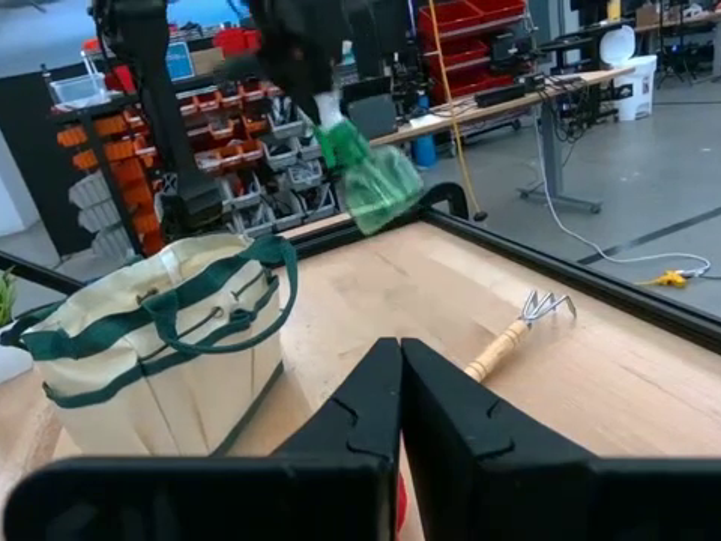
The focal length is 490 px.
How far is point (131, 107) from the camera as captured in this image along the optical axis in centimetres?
237.3

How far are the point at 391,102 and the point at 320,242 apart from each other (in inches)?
68.42

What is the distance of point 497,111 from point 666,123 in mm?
2866

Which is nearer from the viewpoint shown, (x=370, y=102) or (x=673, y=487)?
(x=673, y=487)

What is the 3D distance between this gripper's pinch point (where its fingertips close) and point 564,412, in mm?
299

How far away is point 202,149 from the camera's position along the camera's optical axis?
90.27 inches

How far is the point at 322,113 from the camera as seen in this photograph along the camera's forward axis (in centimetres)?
51.7

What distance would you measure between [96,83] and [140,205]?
0.69 metres

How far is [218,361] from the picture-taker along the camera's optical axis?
381 millimetres

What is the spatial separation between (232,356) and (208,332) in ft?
0.14

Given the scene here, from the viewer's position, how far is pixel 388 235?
79.9 cm

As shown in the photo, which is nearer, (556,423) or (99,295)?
(556,423)

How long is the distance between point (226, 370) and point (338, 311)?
217 millimetres

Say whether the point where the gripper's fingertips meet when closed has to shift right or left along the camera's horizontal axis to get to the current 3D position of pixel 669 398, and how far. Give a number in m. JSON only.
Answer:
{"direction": "right", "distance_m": 0.213}

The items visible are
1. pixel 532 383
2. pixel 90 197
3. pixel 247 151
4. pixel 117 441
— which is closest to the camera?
pixel 117 441

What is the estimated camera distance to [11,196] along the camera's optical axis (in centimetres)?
458.0

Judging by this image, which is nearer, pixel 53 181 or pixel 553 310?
pixel 553 310

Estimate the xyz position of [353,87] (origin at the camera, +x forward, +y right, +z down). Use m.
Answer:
(2.279, -0.033, -0.859)

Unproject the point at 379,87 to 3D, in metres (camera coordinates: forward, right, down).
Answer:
(2.315, 0.088, -0.871)

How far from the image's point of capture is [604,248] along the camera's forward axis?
2.51 metres

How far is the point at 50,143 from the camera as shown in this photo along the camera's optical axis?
4.06 metres

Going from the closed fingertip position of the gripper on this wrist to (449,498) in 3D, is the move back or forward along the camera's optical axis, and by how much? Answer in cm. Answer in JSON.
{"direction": "back", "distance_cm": 4.1}

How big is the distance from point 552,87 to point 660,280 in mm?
1230

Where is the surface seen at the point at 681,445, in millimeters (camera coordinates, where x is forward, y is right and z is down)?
(310, 204, 112)

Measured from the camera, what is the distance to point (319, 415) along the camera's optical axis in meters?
0.07

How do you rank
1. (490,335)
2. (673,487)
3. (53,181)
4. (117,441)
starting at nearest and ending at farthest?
(673,487) < (117,441) < (490,335) < (53,181)

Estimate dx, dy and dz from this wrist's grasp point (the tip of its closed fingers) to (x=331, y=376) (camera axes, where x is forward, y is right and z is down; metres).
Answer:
(0.357, -0.036, 0.083)
